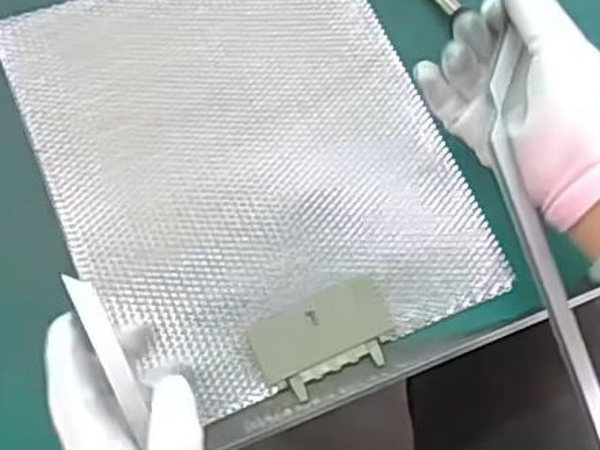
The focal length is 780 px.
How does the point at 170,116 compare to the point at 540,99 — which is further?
the point at 170,116

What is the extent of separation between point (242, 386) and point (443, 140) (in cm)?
20.9

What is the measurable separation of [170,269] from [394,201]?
0.498ft

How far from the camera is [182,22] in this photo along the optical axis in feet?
1.969

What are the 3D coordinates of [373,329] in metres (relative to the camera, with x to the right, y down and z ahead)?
(0.047, 0.066, 0.486)

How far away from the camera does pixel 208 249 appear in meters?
0.528

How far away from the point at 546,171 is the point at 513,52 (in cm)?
7.3

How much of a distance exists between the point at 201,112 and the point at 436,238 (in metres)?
0.188

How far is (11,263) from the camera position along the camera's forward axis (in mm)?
693

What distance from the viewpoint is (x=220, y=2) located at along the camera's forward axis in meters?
0.602

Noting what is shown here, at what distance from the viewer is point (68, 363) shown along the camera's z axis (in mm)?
389

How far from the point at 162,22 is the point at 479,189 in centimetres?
26.3

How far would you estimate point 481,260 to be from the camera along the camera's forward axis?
0.494 meters

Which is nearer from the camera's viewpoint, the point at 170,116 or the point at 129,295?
the point at 129,295

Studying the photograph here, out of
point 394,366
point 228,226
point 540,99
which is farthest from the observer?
point 228,226

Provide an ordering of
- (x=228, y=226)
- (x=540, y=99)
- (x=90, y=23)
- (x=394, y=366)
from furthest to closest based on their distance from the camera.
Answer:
(x=90, y=23) → (x=228, y=226) → (x=394, y=366) → (x=540, y=99)

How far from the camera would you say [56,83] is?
0.580 metres

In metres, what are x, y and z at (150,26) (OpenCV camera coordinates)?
(-0.102, -0.138, 0.600)

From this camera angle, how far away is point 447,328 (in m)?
0.483

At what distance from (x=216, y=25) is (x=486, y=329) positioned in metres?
0.294

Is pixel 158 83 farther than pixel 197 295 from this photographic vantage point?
Yes

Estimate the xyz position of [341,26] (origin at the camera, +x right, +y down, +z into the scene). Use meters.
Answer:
(0.032, -0.141, 0.580)

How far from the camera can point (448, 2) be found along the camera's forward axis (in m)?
0.572
